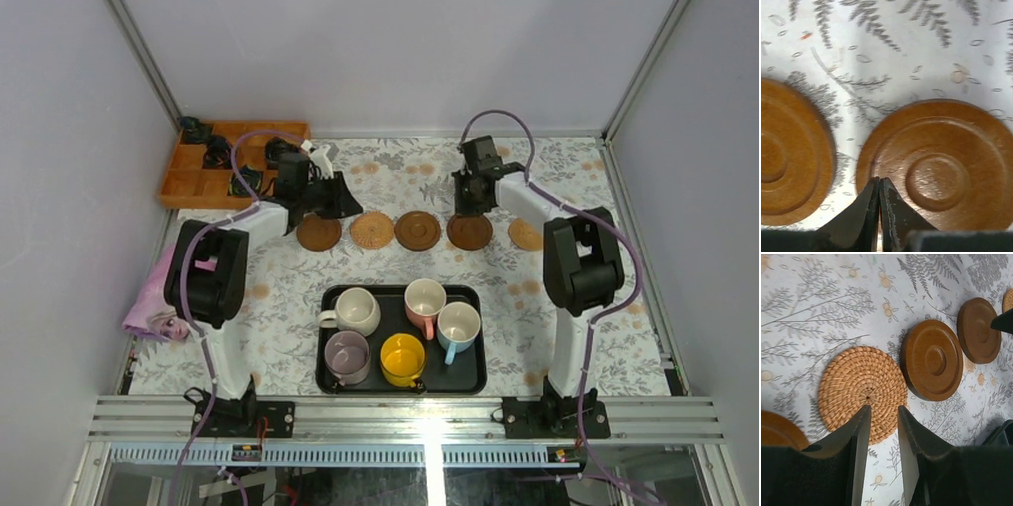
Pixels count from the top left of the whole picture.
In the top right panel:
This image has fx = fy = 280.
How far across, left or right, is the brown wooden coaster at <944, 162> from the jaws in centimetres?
4.1 cm right
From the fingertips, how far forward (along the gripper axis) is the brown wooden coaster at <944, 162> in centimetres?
2.8 cm
